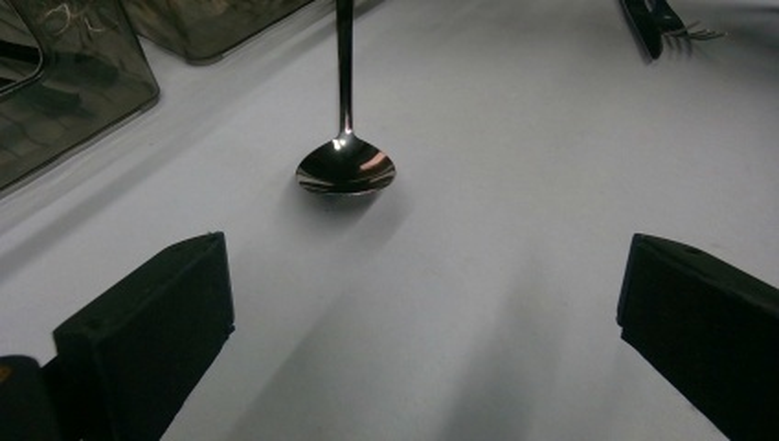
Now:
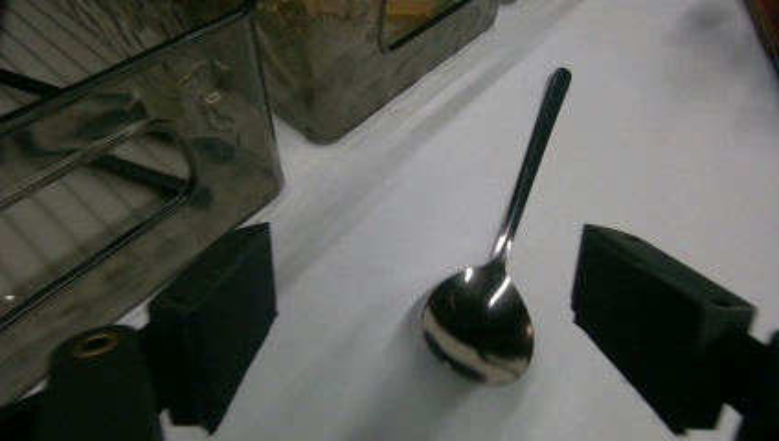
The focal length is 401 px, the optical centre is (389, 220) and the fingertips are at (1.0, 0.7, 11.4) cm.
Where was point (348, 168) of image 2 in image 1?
[225, 80]
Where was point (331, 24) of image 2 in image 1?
out of view
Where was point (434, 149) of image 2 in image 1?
[305, 63]
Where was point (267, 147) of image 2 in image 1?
[137, 63]
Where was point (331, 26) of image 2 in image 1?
out of view
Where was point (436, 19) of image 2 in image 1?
out of view
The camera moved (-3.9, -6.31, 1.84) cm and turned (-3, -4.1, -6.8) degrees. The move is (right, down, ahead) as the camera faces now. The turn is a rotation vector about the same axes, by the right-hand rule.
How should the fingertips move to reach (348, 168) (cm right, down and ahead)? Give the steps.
Match in image 1: (225, 80)
Lens distortion: small
With the camera's turn undone = (225, 80) rotated by (3, 4.1, 6.8) degrees = (273, 43)
Shift in y = 43 - 168 = -125 px
Pixels from centre = 43 - 220 = -177 px
Depth = (focal length × move down - pixels from centre × move ahead) / shift = (401 × (-6.31) - (-177) × 1.84) / (-125) = (-2530.31 - (-325.68)) / (-125) = -2204.63 / (-125) = 17.6 cm
Right of the camera = (x - centre x) × depth / focal length = (348 - 389) × 17.6 / 401 = -1.8 cm
Down from the camera = (y - centre y) × depth / focal length = (168 - 220) × 17.6 / 401 = -2.3 cm
From the fingertips = (right, down, depth) - fingertips = (-1.8, -2.3, 17.6) - (1.0, 0.7, 11.4) = (-2.8, -3.0, 6.2) cm
Would closing now pinch that exact spot? no
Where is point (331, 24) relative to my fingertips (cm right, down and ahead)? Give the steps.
Match in image 1: out of view, so can't triangulate
Estimated depth ≈ 13.3 cm
Right of the camera = (x - centre x) × depth / focal length = (331 - 389) × 13.3 / 401 = -1.9 cm
Down from the camera = (y - centre y) × depth / focal length = (24 - 220) × 13.3 / 401 = -6.5 cm
From the fingertips = (right, down, depth) - fingertips = (-1.9, -6.5, 13.3) - (1.0, 0.7, 11.4) = (-2.9, -7.2, 1.9) cm
Would closing now pinch that exact spot? no
